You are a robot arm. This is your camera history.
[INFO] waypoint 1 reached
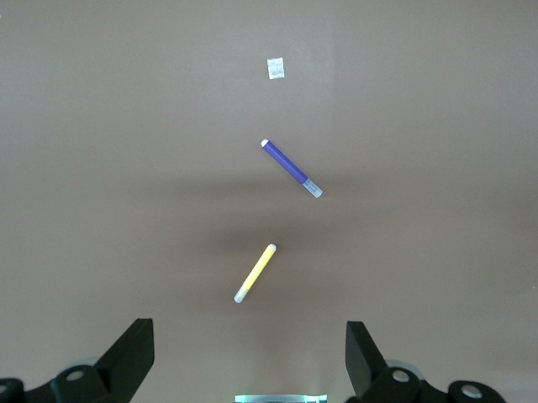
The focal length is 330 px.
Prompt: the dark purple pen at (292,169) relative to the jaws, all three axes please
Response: The fingertips will meet the dark purple pen at (292,169) after a gripper-frame move of 4.4 cm to the right, 8.8 cm up and 38.7 cm forward.

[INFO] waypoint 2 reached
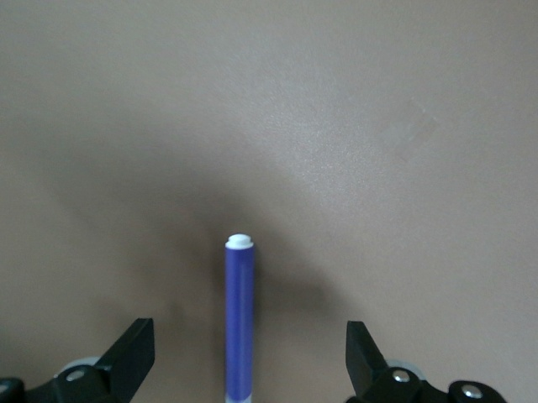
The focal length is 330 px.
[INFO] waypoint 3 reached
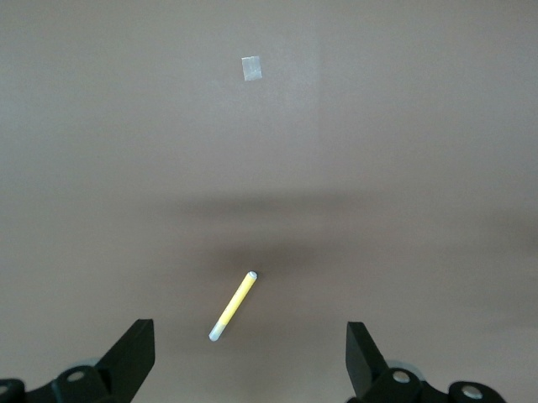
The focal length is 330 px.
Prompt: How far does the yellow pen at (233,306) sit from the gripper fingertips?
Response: The yellow pen at (233,306) lies roughly 35.8 cm from the fingertips.

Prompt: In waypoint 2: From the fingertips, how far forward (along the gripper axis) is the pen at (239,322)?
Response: Looking down the gripper's axis, the fingertips are behind the pen at (239,322) by 0.8 cm.

